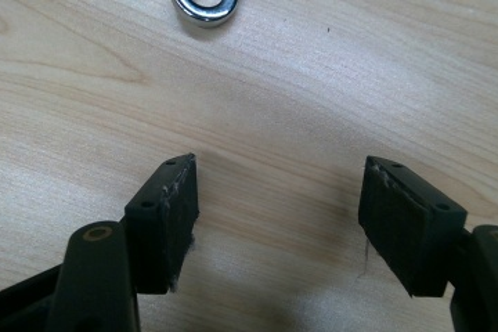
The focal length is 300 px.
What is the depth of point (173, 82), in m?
0.11
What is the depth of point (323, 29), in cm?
11.0
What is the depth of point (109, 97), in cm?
10.5
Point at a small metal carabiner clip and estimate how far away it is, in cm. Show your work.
Pixel: (206, 17)
Edge pixels: (181, 13), (231, 13)
Size in the image = 231 − 181 = 50 px
Physical size ≈ 1.7 cm
Depth = focal length × physical size / size in the image = 300 × 1.7 / 50 = 10.2 cm
